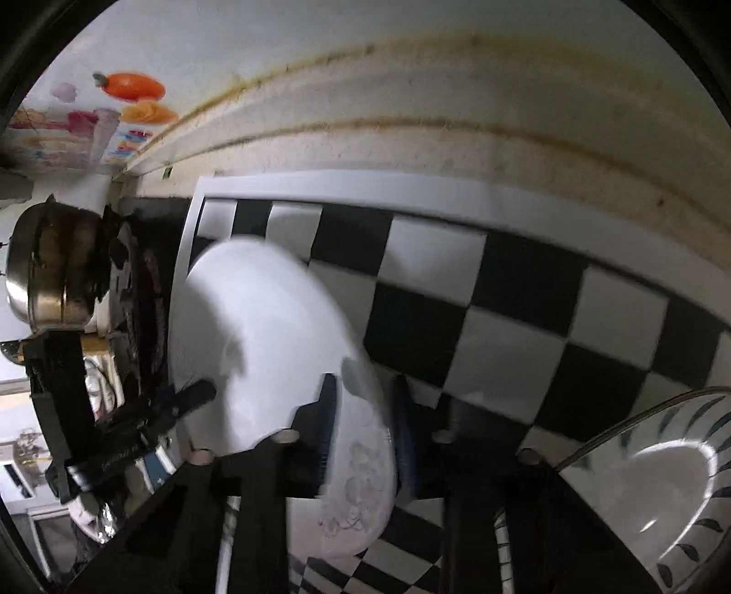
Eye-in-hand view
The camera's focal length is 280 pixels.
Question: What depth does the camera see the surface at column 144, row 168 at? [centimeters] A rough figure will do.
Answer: 34

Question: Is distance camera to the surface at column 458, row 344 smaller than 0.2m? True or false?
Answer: true

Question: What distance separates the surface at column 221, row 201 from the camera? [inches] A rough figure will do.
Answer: 8

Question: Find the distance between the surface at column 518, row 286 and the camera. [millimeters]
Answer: 102

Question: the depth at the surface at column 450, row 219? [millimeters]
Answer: 115

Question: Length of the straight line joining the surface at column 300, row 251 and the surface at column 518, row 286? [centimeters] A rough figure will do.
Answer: 12

